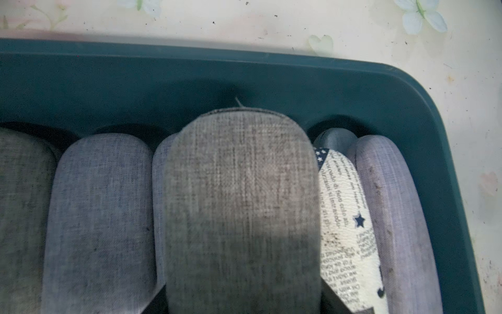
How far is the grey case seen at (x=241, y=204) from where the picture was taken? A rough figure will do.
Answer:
6 centimeters.
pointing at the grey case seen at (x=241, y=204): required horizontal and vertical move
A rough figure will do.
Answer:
Left by 0 centimeters and up by 5 centimeters.
